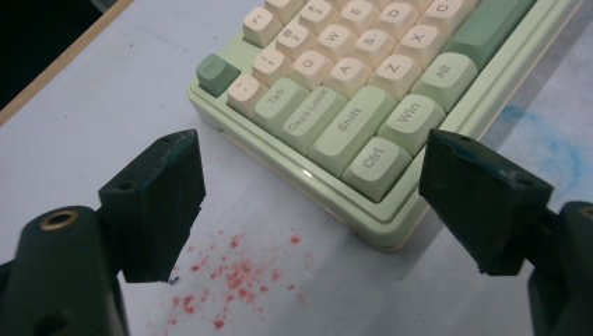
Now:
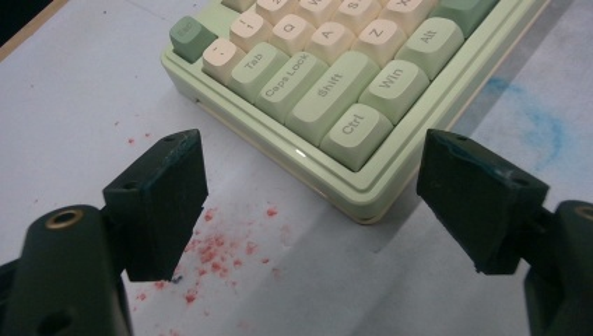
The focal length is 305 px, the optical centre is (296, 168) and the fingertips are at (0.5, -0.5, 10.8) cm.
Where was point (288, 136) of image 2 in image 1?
[310, 167]
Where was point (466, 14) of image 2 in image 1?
[479, 49]
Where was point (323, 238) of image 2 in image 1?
[347, 265]
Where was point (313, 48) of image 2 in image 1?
[332, 83]
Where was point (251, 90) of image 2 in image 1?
[273, 123]
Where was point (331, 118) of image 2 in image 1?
[352, 151]
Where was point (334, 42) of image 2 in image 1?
[353, 77]
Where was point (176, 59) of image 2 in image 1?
[201, 93]
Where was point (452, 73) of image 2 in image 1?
[468, 104]
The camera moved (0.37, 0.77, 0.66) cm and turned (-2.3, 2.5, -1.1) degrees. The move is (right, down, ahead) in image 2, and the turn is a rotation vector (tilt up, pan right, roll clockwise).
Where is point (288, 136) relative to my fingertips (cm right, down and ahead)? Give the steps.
In image 1: (310, 167)
Lens distortion: small
Corrected for the turn = (310, 167) rotated by (2.3, -2.5, 1.1) degrees = (297, 155)
Shift in y = 155 - 136 = 19 px
Pixels from centre = 155 - 168 = -13 px
Depth = (focal length * move down - pixels from centre * move ahead) / shift = (305 * 0.77 - (-13) * 0.66) / 19 = (234.85 - (-8.58)) / 19 = 243.43 / 19 = 12.8 cm
Right of the camera = (x - centre x) * depth / focal length = (288 - 296) * 12.8 / 305 = -0.3 cm
Down from the camera = (y - centre y) * depth / focal length = (136 - 168) * 12.8 / 305 = -1.3 cm
From the fingertips = (right, down, depth) - fingertips = (-0.3, -1.3, 12.8) - (0.5, -0.5, 10.8) = (-0.8, -0.8, 2.0) cm
Between the fingers? no
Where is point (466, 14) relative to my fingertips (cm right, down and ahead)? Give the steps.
In image 1: (479, 49)
Lens distortion: small
Corrected for the turn = (479, 49) rotated by (2.3, -2.5, 1.1) degrees = (466, 41)
Shift in y = 41 - 14 = 27 px
Pixels from centre = 41 - 168 = -127 px
Depth = (focal length * move down - pixels from centre * move ahead) / shift = (305 * 0.77 - (-127) * 0.66) / 27 = (234.85 - (-83.82)) / 27 = 318.67 / 27 = 11.8 cm
Right of the camera = (x - centre x) * depth / focal length = (466 - 296) * 11.8 / 305 = 6.6 cm
Down from the camera = (y - centre y) * depth / focal length = (14 - 168) * 11.8 / 305 = -6.0 cm
From the fingertips = (right, down, depth) - fingertips = (6.6, -6.0, 11.8) - (0.5, -0.5, 10.8) = (6.1, -5.5, 1.0) cm
Between the fingers? no
